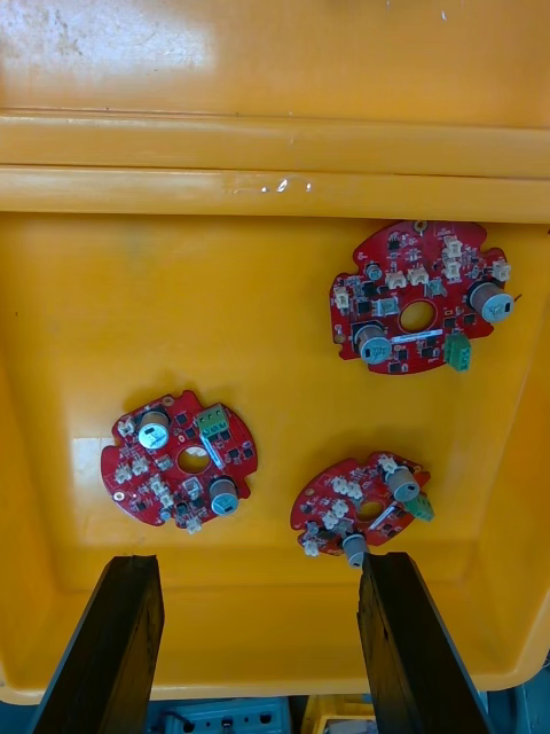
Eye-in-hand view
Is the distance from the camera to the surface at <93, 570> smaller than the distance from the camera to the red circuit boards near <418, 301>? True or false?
false
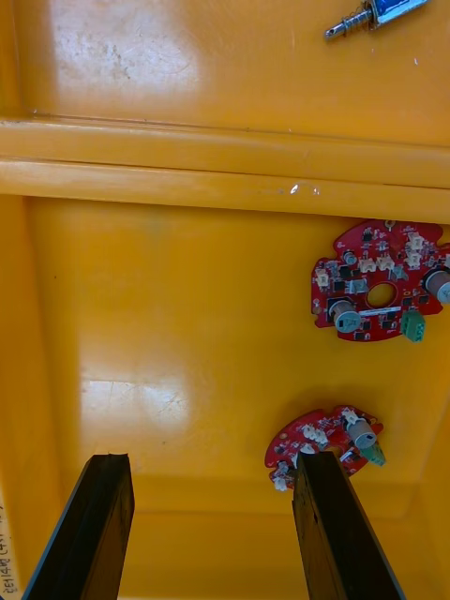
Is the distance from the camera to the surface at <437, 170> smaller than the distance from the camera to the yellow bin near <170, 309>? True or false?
true
